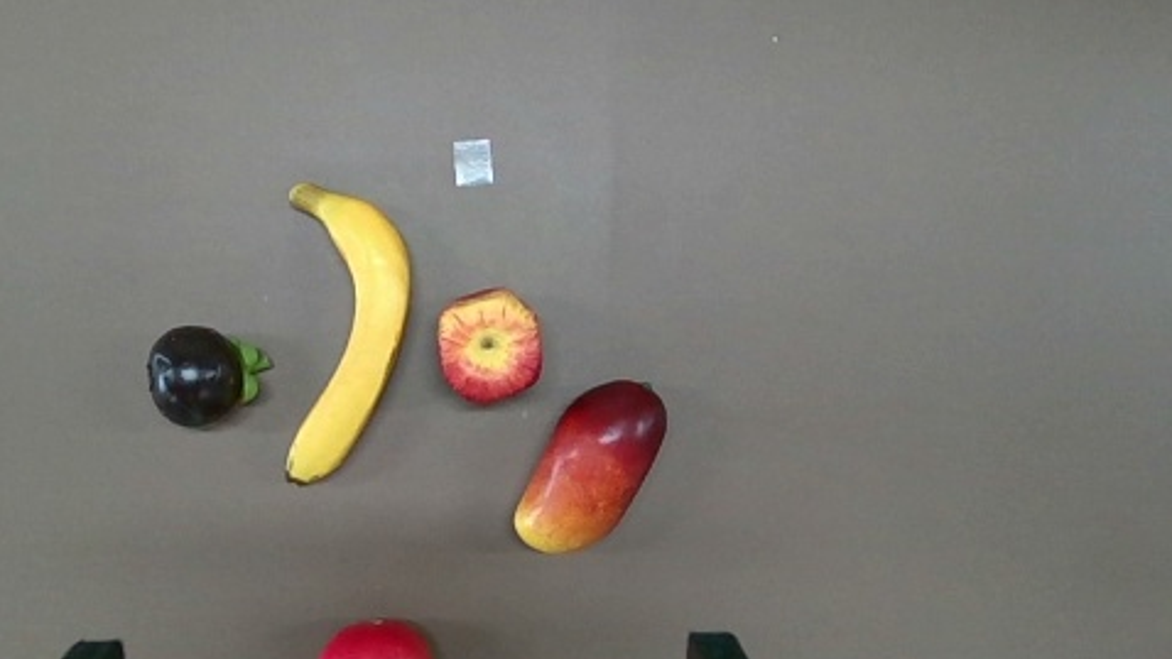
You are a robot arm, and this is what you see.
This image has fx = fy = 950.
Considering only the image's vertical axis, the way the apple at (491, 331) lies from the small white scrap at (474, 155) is down.
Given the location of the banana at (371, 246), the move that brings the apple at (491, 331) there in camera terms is 7.4 centimeters left, 5.2 centimeters up and 2.9 centimeters forward.
